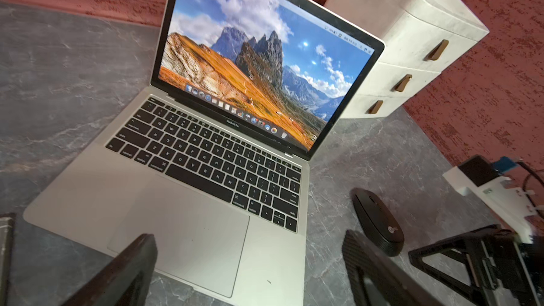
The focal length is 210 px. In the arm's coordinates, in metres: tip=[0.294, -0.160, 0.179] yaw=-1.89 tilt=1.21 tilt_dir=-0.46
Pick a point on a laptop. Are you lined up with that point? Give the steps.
Laptop: at (194, 170)
Going straight down, the gripper lands at: (192, 282)
Error right in the picture ~ -0.019 m
Error up in the picture ~ 0.117 m
Picture right, in the arm's axes = (cos(yaw), sin(yaw)) = (cos(-1.89), sin(-1.89)) = (-0.314, -0.949)
Picture up, in the arm's axes = (-sin(yaw), cos(yaw)) = (0.949, -0.314)
Move = error right * picture right + error up * picture up = -0.019 * (-0.314, -0.949) + 0.117 * (0.949, -0.314) = (0.117, -0.019) m
Goal = tip + move = (0.294, -0.160) + (0.117, -0.019) = (0.411, -0.179) m
Length of the move = sqrt(0.117**2 + (-0.019)**2) = 0.119 m
Lined up (within 0.02 m)? 0.119 >= 0.02, so no
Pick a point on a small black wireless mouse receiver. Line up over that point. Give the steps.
Small black wireless mouse receiver: at (382, 230)
Going straight down, the gripper lands at: (192, 282)
Error right in the picture ~ 0.276 m
Error up in the picture ~ 0.068 m
Picture right, in the arm's axes = (cos(yaw), sin(yaw)) = (cos(-1.89), sin(-1.89)) = (-0.314, -0.949)
Picture up, in the arm's axes = (-sin(yaw), cos(yaw)) = (0.949, -0.314)
Move = error right * picture right + error up * picture up = 0.276 * (-0.314, -0.949) + 0.068 * (0.949, -0.314) = (-0.022, -0.283) m
Goal = tip + move = (0.294, -0.160) + (-0.022, -0.283) = (0.272, -0.443) m
Length of the move = sqrt((-0.022)**2 + (-0.283)**2) = 0.284 m
Lined up already (within 0.02 m)? 0.284 >= 0.02, so no
